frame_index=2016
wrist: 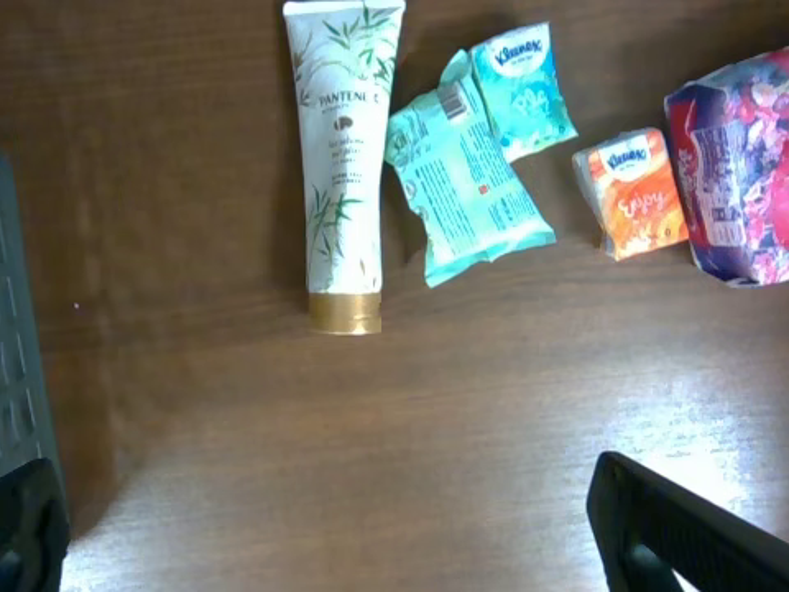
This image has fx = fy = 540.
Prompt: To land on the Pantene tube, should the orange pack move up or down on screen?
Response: up

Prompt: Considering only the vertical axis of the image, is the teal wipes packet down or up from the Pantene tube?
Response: down

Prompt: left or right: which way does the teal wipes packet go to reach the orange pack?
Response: right

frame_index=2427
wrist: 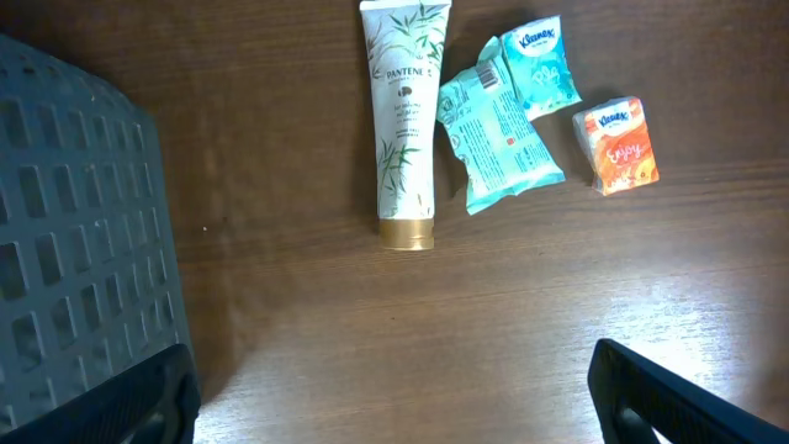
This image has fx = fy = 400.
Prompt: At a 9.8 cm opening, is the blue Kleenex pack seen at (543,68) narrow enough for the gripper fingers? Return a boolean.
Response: true

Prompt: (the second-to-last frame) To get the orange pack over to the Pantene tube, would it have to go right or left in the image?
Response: left

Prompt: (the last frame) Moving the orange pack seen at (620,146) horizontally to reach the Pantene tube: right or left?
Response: left

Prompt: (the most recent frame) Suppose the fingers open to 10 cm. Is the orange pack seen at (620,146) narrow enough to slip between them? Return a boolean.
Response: true

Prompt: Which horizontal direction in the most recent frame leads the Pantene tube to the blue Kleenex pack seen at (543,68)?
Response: right

